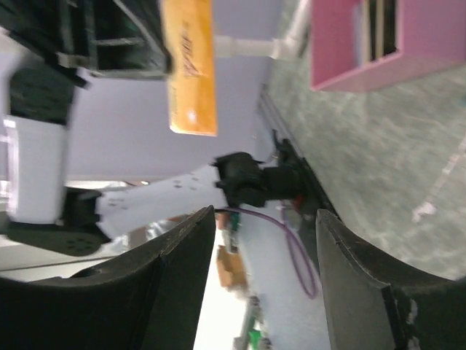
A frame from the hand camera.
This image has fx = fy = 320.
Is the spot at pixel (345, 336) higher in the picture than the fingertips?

no

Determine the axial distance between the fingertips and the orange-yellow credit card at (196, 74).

3.6 inches

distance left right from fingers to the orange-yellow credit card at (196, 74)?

1.8 inches to the left

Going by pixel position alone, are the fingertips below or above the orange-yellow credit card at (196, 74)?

below

